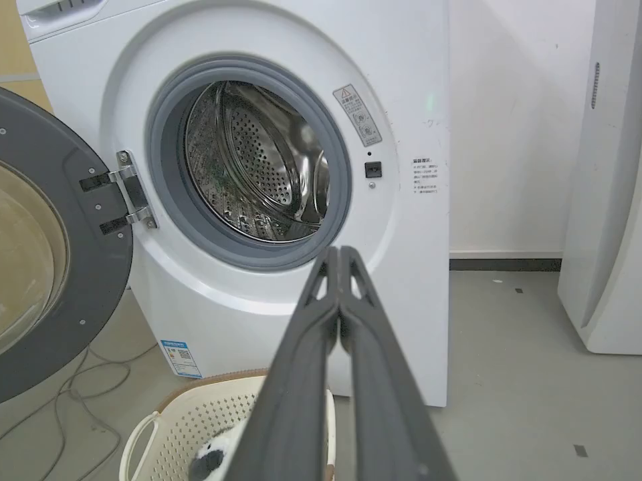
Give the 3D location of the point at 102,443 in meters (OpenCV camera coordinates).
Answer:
(-0.461, 0.429, 0.694)

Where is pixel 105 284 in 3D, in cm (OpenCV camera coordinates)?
(-35.9, 7.4, 55.6)

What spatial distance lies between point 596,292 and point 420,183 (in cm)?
51.1

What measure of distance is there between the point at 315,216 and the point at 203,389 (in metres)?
0.501

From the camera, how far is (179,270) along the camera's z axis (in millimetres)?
632

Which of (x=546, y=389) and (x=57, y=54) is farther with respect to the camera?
(x=546, y=389)

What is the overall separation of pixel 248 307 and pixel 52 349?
310 mm

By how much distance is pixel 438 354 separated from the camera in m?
0.546

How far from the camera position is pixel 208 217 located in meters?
0.638

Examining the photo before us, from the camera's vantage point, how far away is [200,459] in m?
0.527

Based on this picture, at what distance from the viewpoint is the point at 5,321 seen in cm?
44.7

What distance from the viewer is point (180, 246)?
2.011 ft

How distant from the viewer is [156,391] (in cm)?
80.3

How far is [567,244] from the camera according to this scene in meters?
0.738

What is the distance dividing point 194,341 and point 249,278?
8.85 inches

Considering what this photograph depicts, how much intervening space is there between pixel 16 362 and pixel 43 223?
0.731ft

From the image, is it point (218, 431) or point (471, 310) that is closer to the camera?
point (218, 431)

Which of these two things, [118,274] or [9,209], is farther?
[118,274]

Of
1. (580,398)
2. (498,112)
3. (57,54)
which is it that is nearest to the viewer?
(57,54)

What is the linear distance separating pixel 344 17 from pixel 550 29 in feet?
2.085

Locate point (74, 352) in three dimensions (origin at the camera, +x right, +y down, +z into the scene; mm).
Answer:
(-407, 185, 547)

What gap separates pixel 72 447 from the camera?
27.34 inches

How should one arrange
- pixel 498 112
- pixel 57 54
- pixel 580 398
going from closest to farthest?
pixel 57 54
pixel 580 398
pixel 498 112
